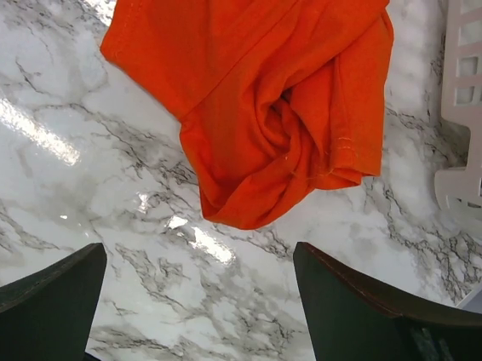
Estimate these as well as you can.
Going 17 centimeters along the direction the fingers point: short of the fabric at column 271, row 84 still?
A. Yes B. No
B.
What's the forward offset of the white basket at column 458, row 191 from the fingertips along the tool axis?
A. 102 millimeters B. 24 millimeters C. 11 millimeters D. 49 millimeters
A.
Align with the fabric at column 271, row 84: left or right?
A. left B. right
B.
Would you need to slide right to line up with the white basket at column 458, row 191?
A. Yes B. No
A.
